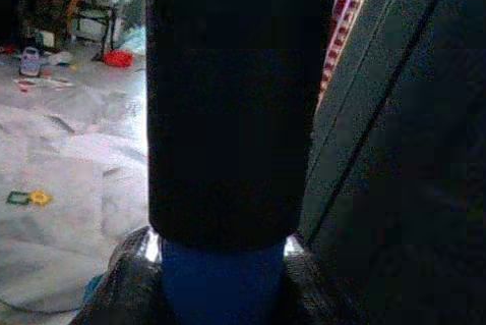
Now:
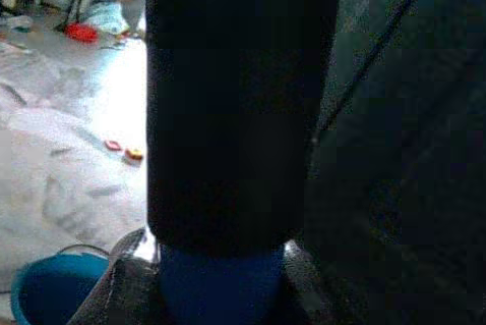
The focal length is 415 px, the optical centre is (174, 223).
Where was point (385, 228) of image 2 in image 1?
[463, 197]
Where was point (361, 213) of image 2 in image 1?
[433, 185]
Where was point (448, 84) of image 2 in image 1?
out of view
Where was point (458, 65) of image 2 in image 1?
out of view
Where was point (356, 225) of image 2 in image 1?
[428, 199]
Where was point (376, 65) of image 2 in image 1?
[430, 27]
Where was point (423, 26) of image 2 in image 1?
out of view
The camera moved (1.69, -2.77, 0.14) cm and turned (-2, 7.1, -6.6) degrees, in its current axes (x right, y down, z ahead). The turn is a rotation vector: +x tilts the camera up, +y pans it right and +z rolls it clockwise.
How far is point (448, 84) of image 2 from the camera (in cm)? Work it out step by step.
Same point in image 1: out of view, so can't triangulate
Depth by eye ~ 64.0 cm
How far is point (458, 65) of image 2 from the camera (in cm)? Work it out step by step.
Same point in image 1: out of view, so can't triangulate
Depth by eye ~ 62.9 cm
